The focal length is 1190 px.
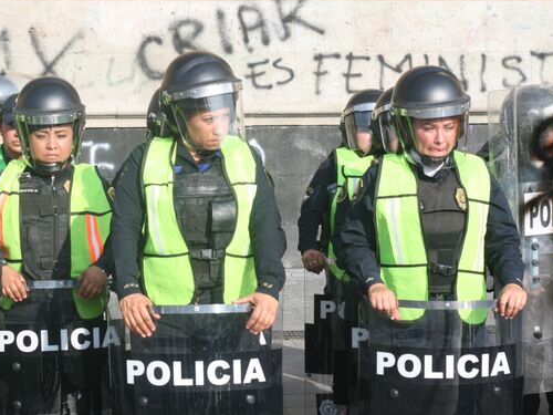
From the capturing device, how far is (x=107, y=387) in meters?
5.22

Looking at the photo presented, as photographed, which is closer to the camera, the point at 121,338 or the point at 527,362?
the point at 121,338

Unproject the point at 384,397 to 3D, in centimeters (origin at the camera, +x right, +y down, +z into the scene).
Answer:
(40, 70, 438)

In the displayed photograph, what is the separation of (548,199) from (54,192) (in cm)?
234

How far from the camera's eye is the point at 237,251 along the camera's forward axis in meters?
4.65

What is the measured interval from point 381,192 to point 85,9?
317 inches

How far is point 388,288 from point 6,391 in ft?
5.73

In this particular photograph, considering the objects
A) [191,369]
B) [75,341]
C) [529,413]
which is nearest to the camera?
[191,369]

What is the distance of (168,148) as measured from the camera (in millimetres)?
4715

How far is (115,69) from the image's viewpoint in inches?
482

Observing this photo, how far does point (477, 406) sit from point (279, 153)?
8.31 metres

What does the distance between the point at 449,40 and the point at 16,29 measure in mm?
4491

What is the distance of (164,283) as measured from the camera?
4.66m

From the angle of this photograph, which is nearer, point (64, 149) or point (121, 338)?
point (121, 338)

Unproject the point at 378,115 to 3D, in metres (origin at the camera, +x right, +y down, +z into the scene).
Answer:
(0.55, -0.49, 6.34)

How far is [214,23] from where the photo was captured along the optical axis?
1225 centimetres

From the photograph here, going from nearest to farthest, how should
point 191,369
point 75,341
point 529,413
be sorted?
point 191,369 → point 75,341 → point 529,413

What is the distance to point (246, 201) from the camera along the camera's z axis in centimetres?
464

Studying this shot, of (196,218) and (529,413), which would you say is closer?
(196,218)

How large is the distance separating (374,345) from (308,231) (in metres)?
2.36

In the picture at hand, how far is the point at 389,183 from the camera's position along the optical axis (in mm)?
4706

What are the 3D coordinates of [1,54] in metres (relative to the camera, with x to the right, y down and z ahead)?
(-2.81, -1.56, 12.16)

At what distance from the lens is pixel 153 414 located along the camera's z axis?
13.8 feet
